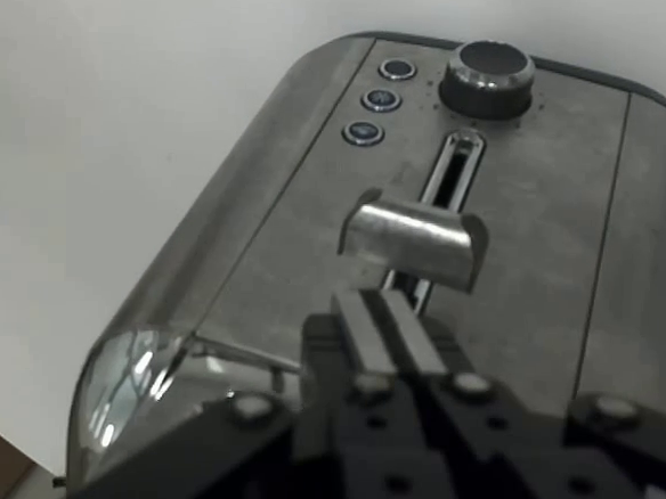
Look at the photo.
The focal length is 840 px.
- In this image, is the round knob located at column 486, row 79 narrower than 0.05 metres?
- yes
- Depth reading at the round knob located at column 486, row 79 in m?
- 0.248 metres from the camera.
